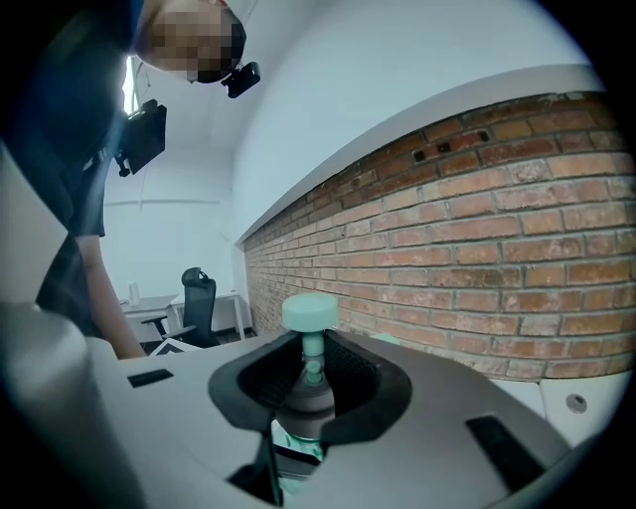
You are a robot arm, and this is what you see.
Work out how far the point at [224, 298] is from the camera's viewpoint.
Looks like 167.5 centimeters.
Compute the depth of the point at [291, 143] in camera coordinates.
Maybe 61.6 centimeters.
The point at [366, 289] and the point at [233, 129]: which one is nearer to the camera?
The point at [366, 289] is closer to the camera.
